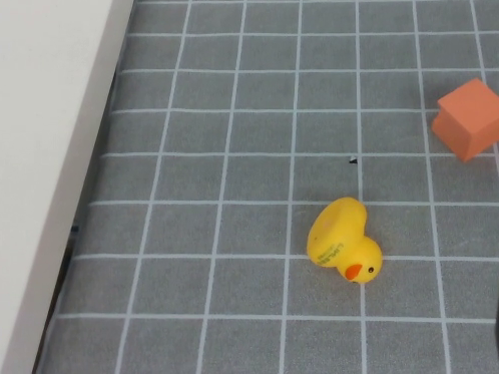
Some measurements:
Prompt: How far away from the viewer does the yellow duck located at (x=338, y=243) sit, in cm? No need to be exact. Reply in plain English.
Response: Measured from the camera, the yellow duck located at (x=338, y=243) is 36 cm away.

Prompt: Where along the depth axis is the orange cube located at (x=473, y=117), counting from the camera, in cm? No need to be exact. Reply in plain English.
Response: The z-distance from the camera to the orange cube located at (x=473, y=117) is 42 cm.

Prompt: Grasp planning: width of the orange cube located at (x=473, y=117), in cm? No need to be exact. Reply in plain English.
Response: In reality, the orange cube located at (x=473, y=117) is 5 cm wide.

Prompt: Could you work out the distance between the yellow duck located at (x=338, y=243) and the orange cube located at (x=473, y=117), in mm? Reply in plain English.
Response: The distance of the yellow duck located at (x=338, y=243) from the orange cube located at (x=473, y=117) is about 133 mm.

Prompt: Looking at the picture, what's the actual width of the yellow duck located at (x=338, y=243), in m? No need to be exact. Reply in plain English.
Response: The true width of the yellow duck located at (x=338, y=243) is 0.05 m.

